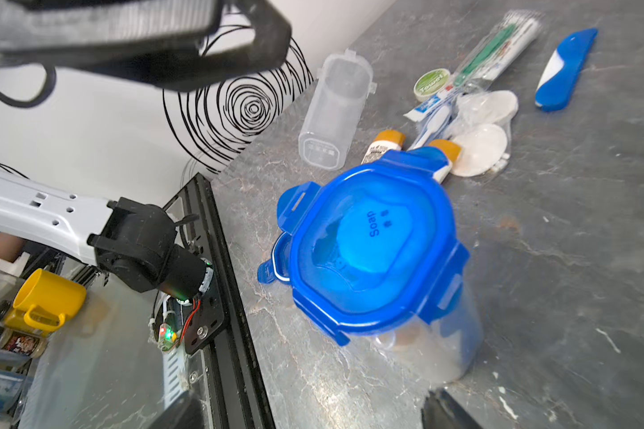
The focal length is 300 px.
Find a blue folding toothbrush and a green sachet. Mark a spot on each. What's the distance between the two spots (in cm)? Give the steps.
Blue folding toothbrush: at (562, 70), depth: about 29.5 cm
Green sachet: at (490, 50), depth: about 33.6 cm
Difference across the image: about 6.3 cm
Depth difference = 33.6 - 29.5 = 4.1 cm
Straight-line distance = sqrt(difference across the image^2 + depth difference^2) = sqrt(6.3^2 + 4.1^2) = 7.5 cm
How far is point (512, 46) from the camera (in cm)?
32.3
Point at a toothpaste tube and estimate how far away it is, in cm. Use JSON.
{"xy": [431, 101], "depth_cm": 35.0}
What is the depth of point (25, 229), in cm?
31.7
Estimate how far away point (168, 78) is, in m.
0.138
